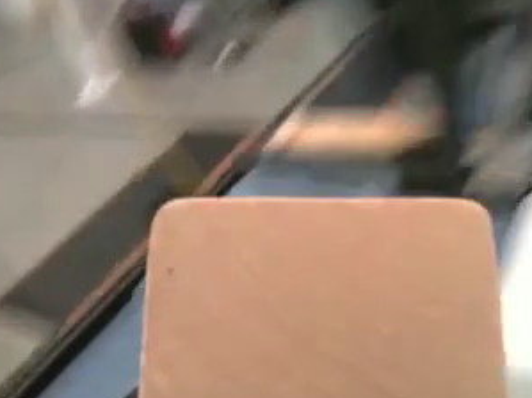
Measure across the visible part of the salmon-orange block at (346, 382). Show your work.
Physical size ≈ 3.7 cm
Edge pixels: (139, 382), (504, 382)
Size in pixels = 504 − 139 = 365 px
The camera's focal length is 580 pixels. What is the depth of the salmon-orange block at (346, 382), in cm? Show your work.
Distance from the camera = focal length × physical size ÷ size in pixels = 580 × 3.7 ÷ 365 = 5.9 cm
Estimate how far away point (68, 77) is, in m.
4.398
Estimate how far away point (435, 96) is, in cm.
16.5
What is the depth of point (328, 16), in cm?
389.5
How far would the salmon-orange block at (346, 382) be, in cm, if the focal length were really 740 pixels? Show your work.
Distance from the camera = focal length × physical size ÷ size in pixels = 740 × 3.7 ÷ 365 = 7.5 cm
